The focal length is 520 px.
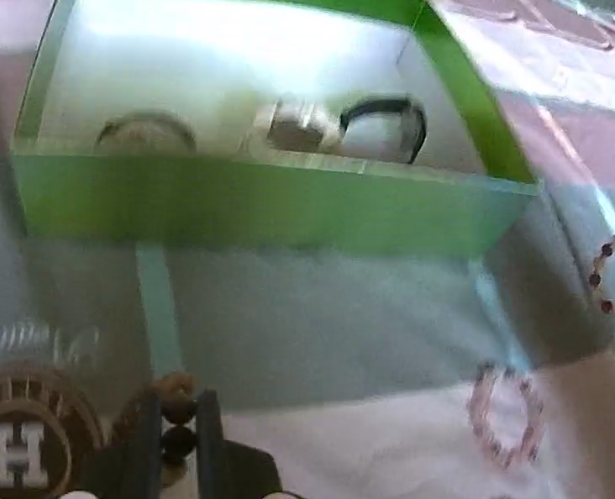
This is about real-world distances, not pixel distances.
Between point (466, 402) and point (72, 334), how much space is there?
211mm

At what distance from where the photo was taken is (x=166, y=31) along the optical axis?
1.192 ft

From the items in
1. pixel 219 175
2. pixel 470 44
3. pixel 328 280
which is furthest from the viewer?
pixel 470 44

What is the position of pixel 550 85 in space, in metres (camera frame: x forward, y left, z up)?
(0.526, -0.288, 0.184)

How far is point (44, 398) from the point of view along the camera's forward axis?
0.201 metres

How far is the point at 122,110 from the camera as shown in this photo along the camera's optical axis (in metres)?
0.308

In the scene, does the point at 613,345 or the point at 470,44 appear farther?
the point at 470,44

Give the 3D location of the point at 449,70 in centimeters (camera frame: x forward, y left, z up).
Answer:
(35.9, -11.0, 13.0)

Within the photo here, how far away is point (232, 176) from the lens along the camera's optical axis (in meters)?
0.227

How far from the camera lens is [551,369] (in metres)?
0.303

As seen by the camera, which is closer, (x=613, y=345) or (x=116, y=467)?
(x=116, y=467)

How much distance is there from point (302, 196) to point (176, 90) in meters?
0.148

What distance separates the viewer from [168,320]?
24.2 centimetres

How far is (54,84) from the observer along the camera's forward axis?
0.874 ft

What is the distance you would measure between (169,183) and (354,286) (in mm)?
119

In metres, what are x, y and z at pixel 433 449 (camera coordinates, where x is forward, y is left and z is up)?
(0.249, -0.070, -0.100)

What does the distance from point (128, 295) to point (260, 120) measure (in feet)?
0.424

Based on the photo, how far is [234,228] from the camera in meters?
0.262

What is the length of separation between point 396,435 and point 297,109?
188mm

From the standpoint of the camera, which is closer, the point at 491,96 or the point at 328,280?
the point at 328,280

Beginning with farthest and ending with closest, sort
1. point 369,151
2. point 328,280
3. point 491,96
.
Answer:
point 369,151 > point 491,96 > point 328,280

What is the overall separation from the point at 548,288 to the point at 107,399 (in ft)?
0.966

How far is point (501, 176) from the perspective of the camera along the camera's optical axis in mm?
307
